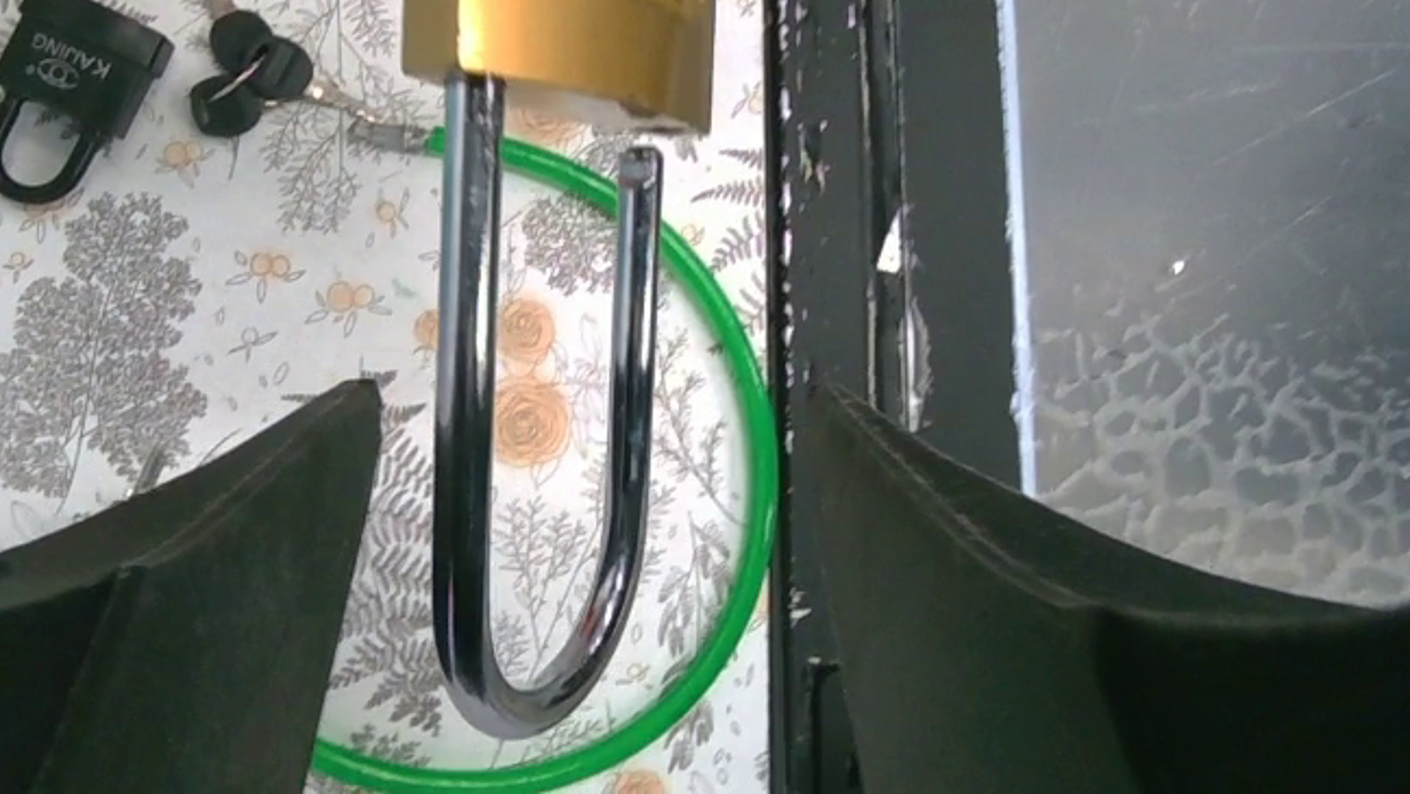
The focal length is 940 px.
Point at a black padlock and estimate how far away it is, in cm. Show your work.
Pixel: (83, 59)
Opposite edges: (16, 198), (106, 7)
Size in pixels = sqrt((106 - 16)^2 + (198 - 7)^2) = 211 px
True size: about 8.7 cm
Distance = focal length * true size / size in pixels = 940 * 8.7 / 211 = 38.8 cm
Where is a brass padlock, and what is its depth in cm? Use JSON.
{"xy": [558, 5], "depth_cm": 10.4}
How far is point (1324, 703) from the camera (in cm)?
4.4
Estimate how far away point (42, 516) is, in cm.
38.1
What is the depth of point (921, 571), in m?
0.09
